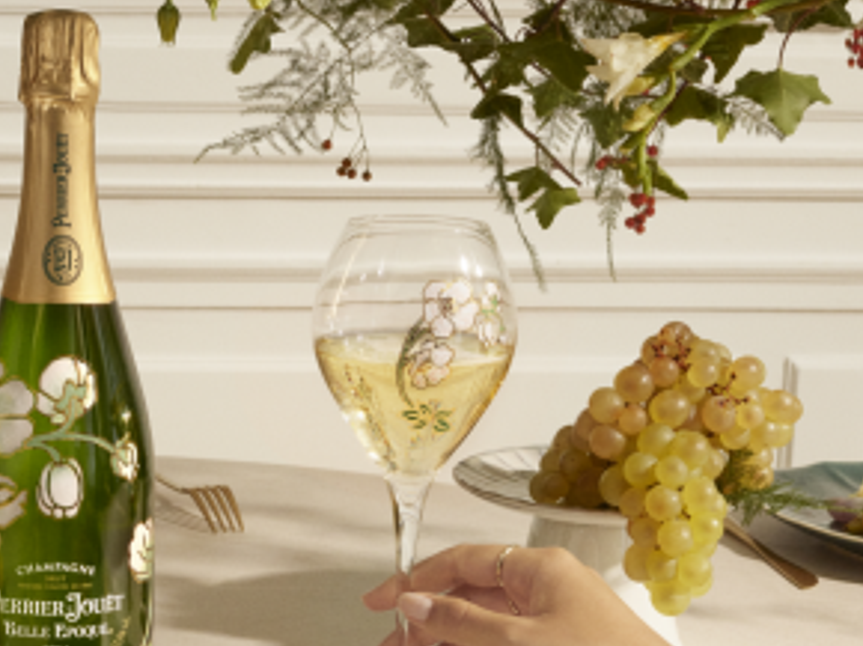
Operator: What is the real-world size of the gold bottle neck foil at its longest, in centimeters?
Robot: Approximately 12.1 centimetres.
